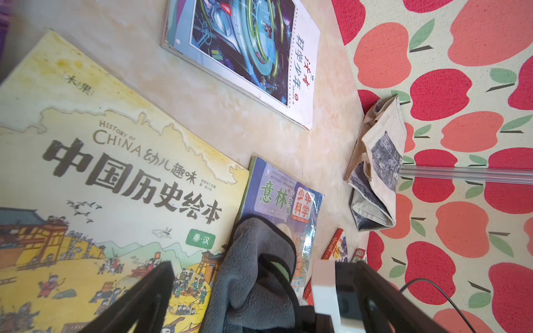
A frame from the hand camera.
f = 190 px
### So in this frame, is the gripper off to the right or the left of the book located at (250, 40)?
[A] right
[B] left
[A] right

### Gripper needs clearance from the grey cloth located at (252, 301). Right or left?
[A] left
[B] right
[B] right

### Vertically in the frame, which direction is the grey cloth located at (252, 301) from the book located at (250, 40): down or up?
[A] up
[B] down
[B] down

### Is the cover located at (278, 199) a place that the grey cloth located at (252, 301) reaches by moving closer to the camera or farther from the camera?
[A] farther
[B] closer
[A] farther

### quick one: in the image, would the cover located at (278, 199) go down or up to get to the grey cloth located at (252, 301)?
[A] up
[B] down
[B] down

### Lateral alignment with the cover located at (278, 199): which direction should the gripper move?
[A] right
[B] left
[A] right

